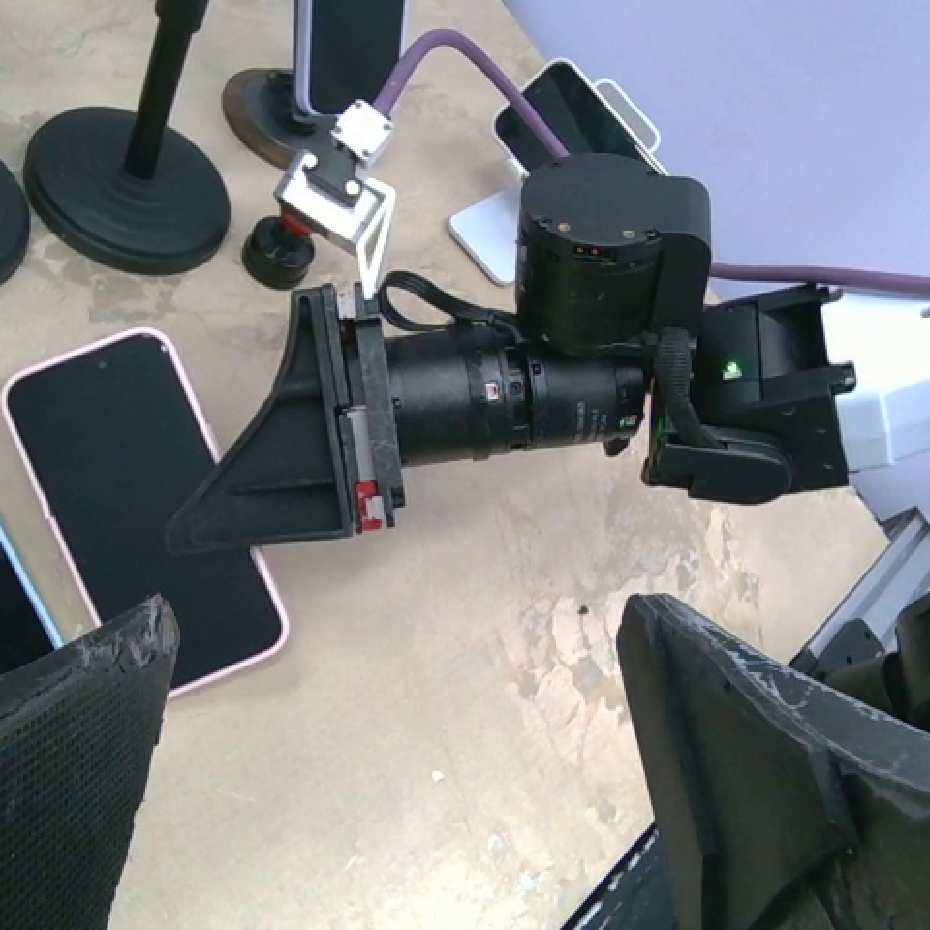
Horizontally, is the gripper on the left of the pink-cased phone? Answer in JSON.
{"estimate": false}
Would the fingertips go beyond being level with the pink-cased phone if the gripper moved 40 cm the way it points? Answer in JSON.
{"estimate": true}
